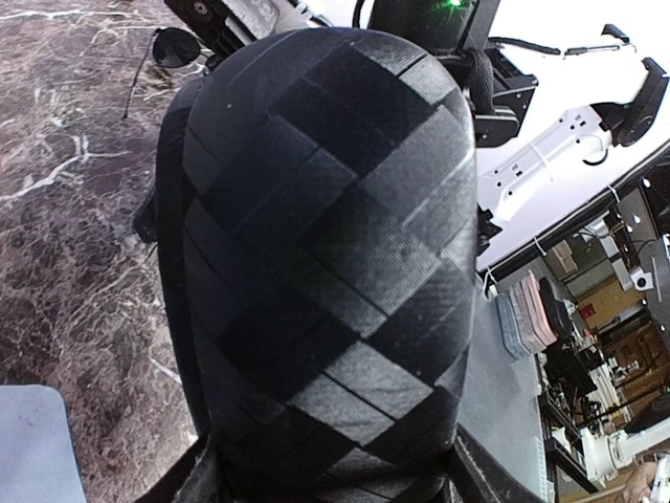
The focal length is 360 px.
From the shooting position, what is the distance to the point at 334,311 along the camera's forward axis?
0.191ft

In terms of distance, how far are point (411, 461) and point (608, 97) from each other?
0.364 meters

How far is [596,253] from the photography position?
579.5 cm

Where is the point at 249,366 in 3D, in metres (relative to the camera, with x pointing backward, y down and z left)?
(-0.061, 0.020, 0.014)

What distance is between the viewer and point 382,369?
0.061 m

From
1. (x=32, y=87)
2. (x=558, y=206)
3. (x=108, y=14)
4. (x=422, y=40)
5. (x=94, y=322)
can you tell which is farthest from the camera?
(x=558, y=206)

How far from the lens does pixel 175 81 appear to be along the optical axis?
386mm

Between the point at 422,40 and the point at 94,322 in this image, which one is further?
the point at 94,322

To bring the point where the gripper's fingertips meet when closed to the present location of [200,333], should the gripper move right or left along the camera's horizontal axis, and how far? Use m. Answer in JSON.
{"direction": "left", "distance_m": 0.026}

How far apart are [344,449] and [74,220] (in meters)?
0.248

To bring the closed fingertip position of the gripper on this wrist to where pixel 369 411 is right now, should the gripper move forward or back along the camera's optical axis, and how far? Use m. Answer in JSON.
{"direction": "back", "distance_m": 0.030}

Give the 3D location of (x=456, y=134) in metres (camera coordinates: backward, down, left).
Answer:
(-0.057, -0.020, -0.023)

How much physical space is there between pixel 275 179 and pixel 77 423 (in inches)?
7.75

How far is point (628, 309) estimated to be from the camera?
462.5 cm

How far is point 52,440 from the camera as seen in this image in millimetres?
137

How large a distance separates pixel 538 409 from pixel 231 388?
0.787m

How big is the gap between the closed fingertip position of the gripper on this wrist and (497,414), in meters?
0.512

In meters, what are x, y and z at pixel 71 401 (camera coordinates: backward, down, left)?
(-0.158, 0.085, 0.145)

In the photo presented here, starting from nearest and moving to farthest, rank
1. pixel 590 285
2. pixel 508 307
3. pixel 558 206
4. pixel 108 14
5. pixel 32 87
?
pixel 32 87 → pixel 108 14 → pixel 558 206 → pixel 508 307 → pixel 590 285

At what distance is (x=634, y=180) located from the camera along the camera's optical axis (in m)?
0.524

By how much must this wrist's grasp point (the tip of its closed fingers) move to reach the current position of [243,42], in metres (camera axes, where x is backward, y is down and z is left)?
(-0.054, -0.153, 0.041)

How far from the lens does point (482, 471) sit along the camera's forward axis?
0.064 metres

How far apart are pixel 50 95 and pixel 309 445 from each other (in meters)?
0.360

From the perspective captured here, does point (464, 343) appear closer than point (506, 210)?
Yes

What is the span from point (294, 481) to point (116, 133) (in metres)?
0.328

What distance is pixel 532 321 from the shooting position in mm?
628

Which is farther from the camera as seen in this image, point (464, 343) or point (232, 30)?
point (232, 30)
